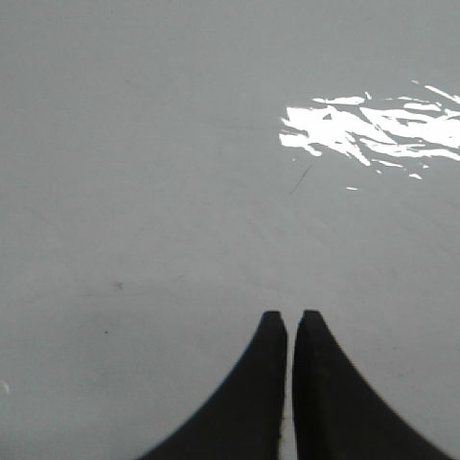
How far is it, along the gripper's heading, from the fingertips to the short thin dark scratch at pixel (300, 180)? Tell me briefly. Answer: 10.8 centimetres along the approach axis.
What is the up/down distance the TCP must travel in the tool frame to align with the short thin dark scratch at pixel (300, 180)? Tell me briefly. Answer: Jog 1.0 centimetres up.
